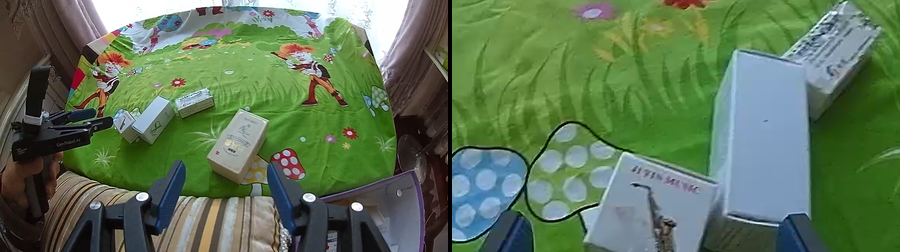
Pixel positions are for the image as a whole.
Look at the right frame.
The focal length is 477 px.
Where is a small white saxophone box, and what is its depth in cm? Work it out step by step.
Location: (649, 225)
Edges: (593, 209), (703, 241)
Size in pixels = √((703 - 593)² + (241 - 209)²) = 115 px
Physical size ≈ 4.2 cm
Distance from the camera = focal length × physical size / size in pixels = 477 × 4.2 / 115 = 17.4 cm
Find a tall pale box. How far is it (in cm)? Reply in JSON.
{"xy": [761, 141], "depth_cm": 19.4}
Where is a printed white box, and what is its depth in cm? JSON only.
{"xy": [834, 48], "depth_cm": 24.9}
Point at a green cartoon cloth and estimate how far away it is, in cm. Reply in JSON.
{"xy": [583, 63], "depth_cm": 26.3}
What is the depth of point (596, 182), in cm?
22.3
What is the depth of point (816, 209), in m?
0.222
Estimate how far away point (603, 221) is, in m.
0.169
